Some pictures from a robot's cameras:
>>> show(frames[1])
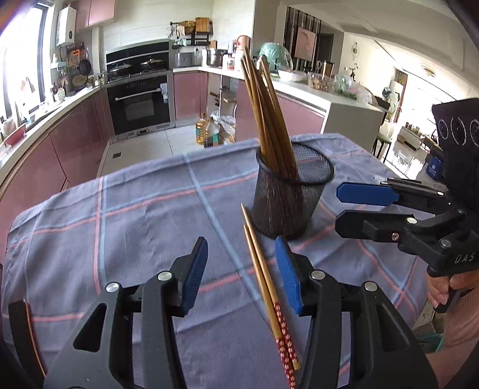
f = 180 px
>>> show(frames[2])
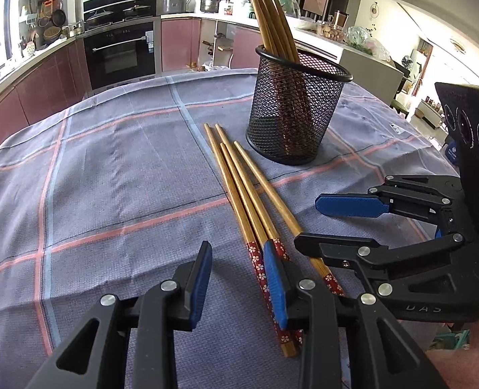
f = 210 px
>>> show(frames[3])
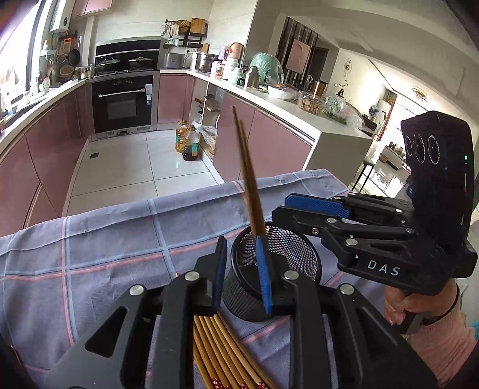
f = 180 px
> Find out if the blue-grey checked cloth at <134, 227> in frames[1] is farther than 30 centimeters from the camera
nope
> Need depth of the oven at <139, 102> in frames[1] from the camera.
Looks like 179.0 centimeters.
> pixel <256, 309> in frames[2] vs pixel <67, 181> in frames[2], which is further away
Farther: pixel <67, 181> in frames[2]
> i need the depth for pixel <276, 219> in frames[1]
About 20.8 centimeters from the camera.
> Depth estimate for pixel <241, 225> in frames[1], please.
About 24.4 centimeters from the camera.
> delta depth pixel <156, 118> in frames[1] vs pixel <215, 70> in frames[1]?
My estimate is 57.8 centimeters.
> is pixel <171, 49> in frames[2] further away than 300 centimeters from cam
nope
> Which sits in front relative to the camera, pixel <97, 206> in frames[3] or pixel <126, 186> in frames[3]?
Pixel <97, 206> in frames[3], I think.
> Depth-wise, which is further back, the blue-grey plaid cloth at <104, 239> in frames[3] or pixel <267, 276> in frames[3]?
the blue-grey plaid cloth at <104, 239> in frames[3]
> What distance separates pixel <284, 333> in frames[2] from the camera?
Somewhere near 10.0 centimeters.
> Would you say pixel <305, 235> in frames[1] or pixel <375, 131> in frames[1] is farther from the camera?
It's pixel <375, 131> in frames[1].
